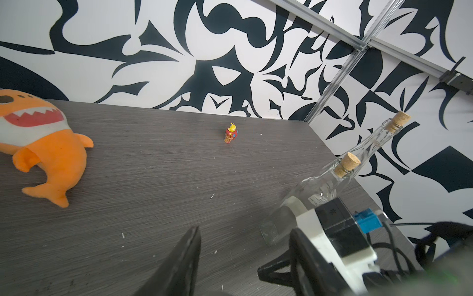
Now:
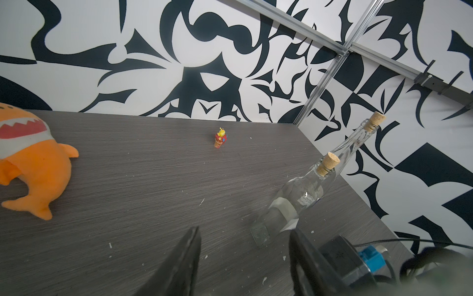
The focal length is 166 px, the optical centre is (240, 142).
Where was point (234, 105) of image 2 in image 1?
[245, 100]
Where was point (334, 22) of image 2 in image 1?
[354, 15]
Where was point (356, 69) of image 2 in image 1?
[374, 66]
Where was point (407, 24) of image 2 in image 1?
[435, 18]
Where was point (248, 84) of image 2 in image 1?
[260, 79]
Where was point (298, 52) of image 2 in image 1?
[313, 47]
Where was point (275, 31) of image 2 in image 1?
[291, 24]
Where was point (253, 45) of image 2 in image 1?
[267, 38]
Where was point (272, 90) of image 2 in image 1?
[284, 86]
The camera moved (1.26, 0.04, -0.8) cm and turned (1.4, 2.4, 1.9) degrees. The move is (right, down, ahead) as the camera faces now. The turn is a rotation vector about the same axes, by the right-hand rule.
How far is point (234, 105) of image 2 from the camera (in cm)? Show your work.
Same point in image 1: (245, 100)
Lens distortion: small
Corrected for the turn = (245, 100) rotated by (-1.4, -2.4, -1.9) degrees = (237, 104)
Disparity in x = 237 - 234 = 3 px, too small to triangulate
Estimated depth: about 73.9 cm
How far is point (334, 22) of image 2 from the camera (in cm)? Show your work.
Same point in image 1: (354, 15)
Lens distortion: small, but non-square pixels can throw off triangulation
Estimated depth: about 68.7 cm
